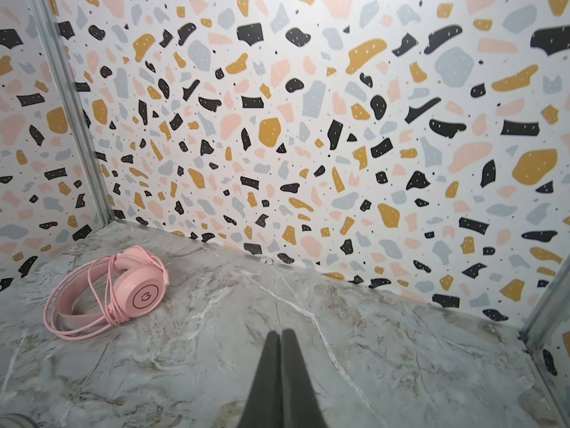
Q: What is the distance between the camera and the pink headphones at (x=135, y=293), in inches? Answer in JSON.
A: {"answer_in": 19.9}
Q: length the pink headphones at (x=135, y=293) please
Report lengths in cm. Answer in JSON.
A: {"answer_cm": 26.3}
